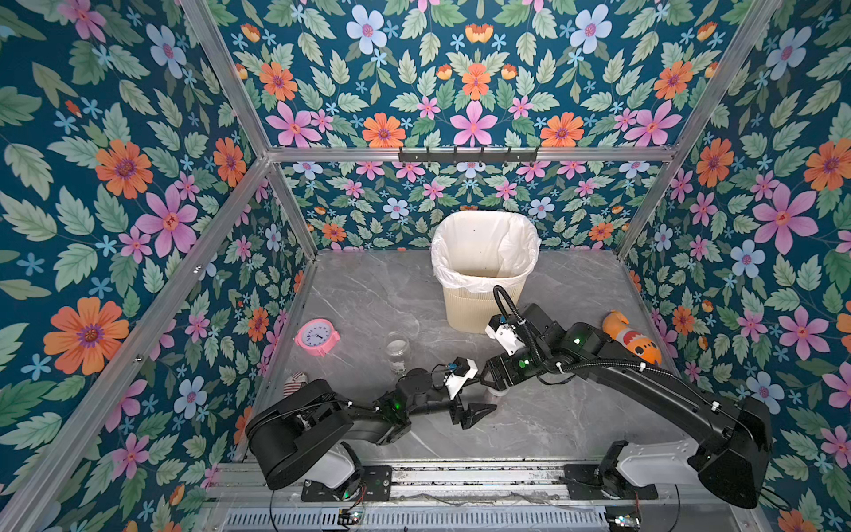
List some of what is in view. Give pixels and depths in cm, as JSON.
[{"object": "white plastic bin liner", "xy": [482, 251], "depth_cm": 98.4}, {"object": "black hook rail", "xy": [427, 156], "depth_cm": 93.4}]
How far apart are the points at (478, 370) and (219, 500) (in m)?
0.65
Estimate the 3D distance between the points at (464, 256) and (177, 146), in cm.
71.8
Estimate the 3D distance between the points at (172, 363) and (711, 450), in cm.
94.4
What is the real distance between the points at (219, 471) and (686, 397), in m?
0.98
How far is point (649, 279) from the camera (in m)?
1.11
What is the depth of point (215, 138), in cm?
78.0
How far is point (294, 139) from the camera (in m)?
0.92
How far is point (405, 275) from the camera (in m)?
1.16
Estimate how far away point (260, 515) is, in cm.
71.8
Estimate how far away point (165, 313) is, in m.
0.60
